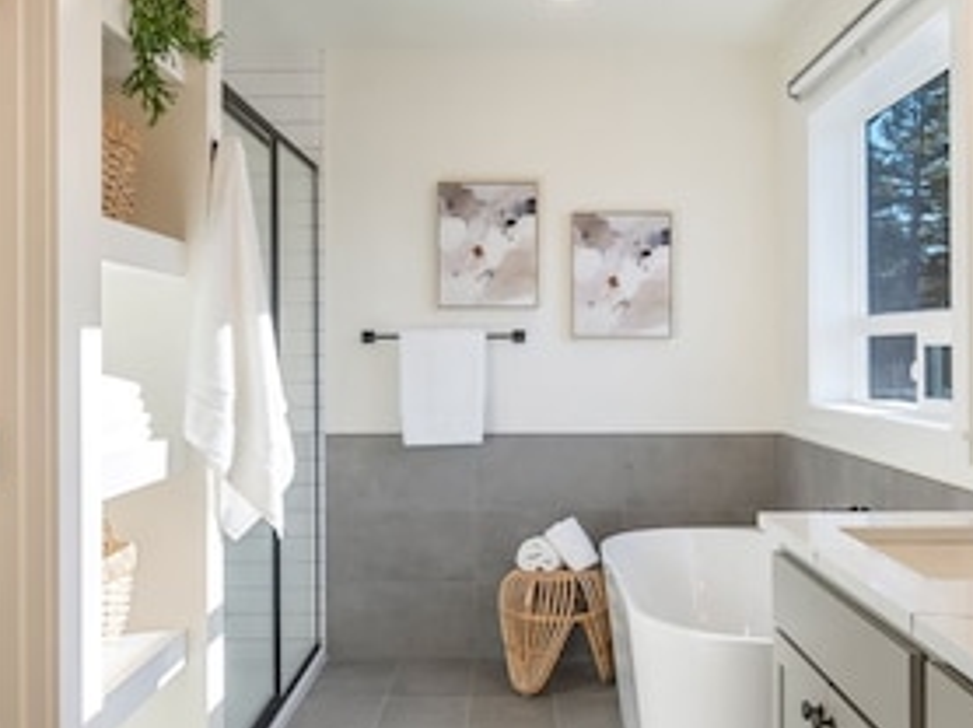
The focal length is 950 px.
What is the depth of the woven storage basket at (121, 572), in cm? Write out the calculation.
Edge pixels: (106, 520), (106, 639)
Real size ~ 26.7 cm
Apparent size = 639 - 520 = 119 px
Depth = focal length * real size / apparent size = 950 * 26.7 / 119 = 213.2 cm
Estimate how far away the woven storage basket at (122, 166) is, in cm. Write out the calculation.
Edge pixels: (121, 99), (117, 220)
Real size ~ 26.6 cm
Apparent size = sqrt((121 - 117)**2 + (220 - 99)**2) = 121 px
Depth = focal length * real size / apparent size = 950 * 26.6 / 121 = 208.8 cm
